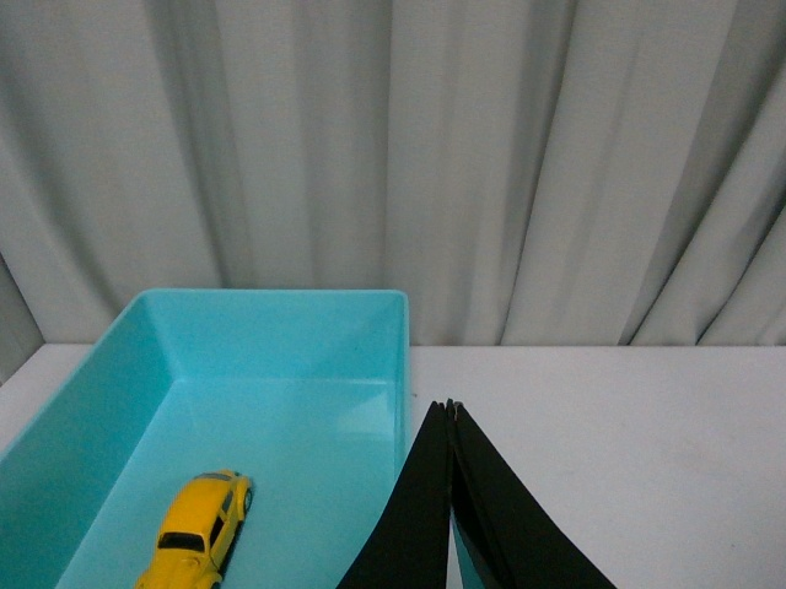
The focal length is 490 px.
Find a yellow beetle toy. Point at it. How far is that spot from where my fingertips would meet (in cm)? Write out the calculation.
Where the fingertips would meet: at (435, 404), depth: about 10.2 cm
Yellow beetle toy: at (197, 533), depth: about 30.2 cm
Ahead = object depth - fingertip depth = 30.2 - 10.2 = 20.0 cm
Right of the fingertips: about -13.0 cm
Down from the fingertips: about 12.2 cm
Total distance = sqrt(ahead^2 + right^2 + down^2) = sqrt(20.0^2 + (-13.0)^2 + 12.2^2) = 26.8 cm
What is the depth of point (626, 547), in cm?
34.9
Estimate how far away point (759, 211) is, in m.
0.44
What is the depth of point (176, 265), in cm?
46.0
